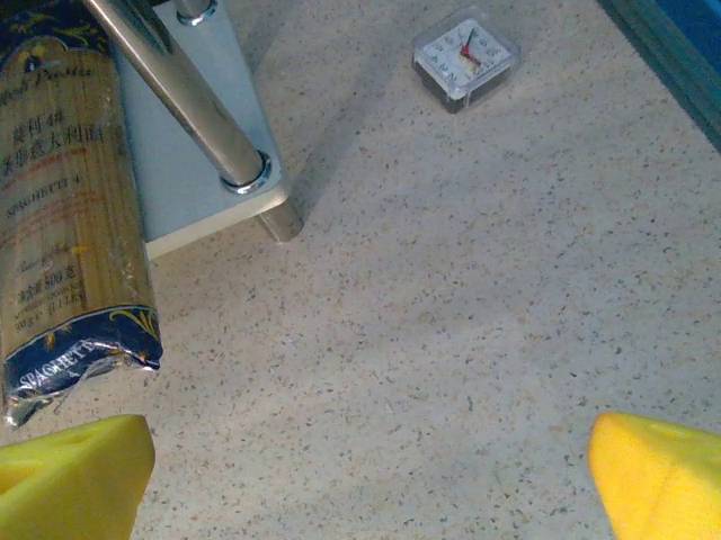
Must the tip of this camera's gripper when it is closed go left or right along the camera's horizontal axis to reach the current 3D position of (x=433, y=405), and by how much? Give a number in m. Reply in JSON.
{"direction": "right", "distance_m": 0.038}

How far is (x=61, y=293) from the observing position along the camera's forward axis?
0.206m

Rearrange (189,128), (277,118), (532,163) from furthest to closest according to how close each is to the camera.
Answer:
(277,118), (532,163), (189,128)

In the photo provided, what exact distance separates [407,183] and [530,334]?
0.128m

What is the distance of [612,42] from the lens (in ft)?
1.055

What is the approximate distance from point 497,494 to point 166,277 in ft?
0.821

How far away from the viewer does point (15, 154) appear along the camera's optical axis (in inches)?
9.84

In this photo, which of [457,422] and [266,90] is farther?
[266,90]

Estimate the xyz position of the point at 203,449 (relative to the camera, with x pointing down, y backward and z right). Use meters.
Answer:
(0.103, -0.259, -0.094)

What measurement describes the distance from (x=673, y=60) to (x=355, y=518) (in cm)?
36.5

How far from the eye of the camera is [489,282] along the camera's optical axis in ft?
0.878

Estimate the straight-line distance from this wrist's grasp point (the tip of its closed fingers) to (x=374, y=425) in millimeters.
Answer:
162

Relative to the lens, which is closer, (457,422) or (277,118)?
(457,422)

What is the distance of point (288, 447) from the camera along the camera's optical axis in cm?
25.1

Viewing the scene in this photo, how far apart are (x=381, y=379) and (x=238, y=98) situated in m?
0.194

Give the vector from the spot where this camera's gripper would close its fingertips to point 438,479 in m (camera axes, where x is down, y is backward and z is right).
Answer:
(0.074, -0.138, 0.039)

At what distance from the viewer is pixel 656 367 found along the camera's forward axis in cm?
23.3

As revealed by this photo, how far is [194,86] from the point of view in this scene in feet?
0.621

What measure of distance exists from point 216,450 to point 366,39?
0.332 metres

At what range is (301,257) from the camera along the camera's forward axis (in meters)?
0.297

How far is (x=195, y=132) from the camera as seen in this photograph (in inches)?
8.11

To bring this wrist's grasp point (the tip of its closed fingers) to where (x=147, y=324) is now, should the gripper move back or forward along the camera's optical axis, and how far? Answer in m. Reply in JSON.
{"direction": "forward", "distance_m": 0.115}

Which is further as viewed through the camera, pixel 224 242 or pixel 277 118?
pixel 277 118

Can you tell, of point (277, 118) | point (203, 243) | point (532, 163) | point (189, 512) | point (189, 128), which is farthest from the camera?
point (277, 118)

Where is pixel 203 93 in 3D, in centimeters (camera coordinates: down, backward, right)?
(-8.0, -19.5, -7.1)

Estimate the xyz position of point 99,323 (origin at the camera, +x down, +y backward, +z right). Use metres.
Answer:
(0.022, -0.199, -0.120)

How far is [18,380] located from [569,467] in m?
0.266
